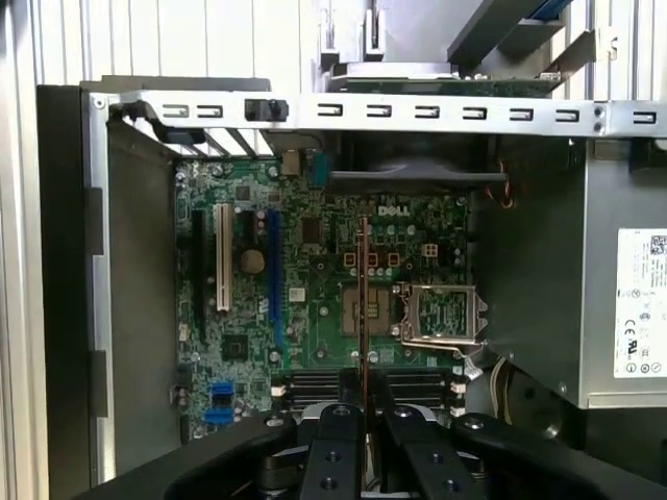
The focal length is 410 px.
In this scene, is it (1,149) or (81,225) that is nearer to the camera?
(81,225)

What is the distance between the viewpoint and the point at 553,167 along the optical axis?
0.766 feet

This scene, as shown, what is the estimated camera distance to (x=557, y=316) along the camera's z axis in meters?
0.233

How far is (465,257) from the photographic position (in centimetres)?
35.0

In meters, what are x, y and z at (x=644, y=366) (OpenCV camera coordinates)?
(0.163, 0.058, 0.214)

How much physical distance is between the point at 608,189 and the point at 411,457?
0.613 ft

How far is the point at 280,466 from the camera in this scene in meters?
0.103

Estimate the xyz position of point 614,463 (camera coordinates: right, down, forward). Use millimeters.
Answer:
(220, 164, 320)

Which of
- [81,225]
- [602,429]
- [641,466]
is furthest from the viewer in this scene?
[602,429]

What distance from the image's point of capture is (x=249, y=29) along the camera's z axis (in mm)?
348

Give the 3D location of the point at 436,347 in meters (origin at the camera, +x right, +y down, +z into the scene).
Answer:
(0.084, 0.077, 0.340)

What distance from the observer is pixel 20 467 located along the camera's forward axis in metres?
0.354

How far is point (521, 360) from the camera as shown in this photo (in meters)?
0.274

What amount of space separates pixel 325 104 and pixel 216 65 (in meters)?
0.212

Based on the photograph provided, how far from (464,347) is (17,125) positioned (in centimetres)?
42.5

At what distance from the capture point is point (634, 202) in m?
0.208

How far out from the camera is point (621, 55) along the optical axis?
36.2 cm

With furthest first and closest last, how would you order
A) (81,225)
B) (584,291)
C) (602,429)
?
1. (602,429)
2. (584,291)
3. (81,225)

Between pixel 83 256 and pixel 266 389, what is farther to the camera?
pixel 266 389

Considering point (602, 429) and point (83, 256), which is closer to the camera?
point (83, 256)

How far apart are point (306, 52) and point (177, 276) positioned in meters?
0.219

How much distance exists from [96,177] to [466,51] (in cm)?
28.8

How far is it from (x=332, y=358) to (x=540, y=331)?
0.549 feet
